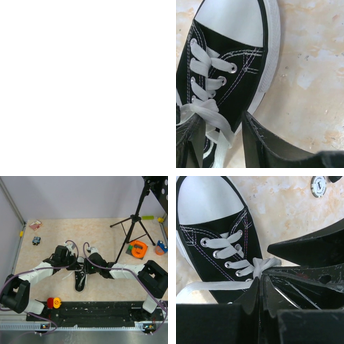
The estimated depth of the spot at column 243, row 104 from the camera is 0.161 m.
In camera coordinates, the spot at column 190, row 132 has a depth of 0.091 m.
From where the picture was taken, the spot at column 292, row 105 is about 0.178 m away.
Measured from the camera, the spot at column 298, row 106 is 0.176 m away.
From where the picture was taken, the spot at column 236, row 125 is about 0.164 m away.
